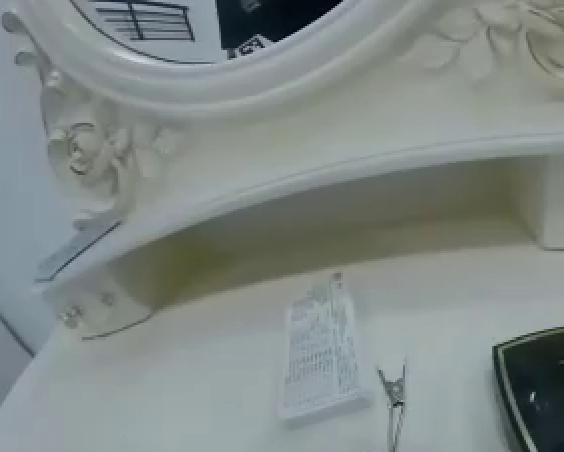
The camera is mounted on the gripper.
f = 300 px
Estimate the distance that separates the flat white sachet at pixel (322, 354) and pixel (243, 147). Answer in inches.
9.3 inches

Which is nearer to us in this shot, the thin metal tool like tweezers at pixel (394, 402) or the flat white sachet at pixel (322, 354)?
The thin metal tool like tweezers

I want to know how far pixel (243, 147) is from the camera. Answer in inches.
13.1 inches

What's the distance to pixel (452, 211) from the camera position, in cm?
27.2 centimeters

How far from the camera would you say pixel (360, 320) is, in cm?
18.8 centimeters

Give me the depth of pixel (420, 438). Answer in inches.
3.9 inches

